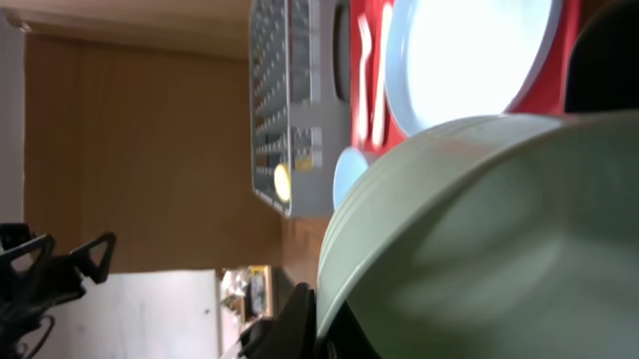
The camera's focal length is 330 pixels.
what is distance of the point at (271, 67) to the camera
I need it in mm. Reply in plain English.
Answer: 808 mm, roughly.
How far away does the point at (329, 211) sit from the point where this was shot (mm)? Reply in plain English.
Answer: The point at (329, 211) sits about 485 mm away.
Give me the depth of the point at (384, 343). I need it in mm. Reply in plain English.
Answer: Looks like 126 mm.
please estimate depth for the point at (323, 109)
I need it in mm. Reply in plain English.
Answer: 471 mm from the camera.
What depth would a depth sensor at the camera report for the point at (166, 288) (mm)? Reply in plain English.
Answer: Depth: 2399 mm.
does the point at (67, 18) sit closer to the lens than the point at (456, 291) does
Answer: No.
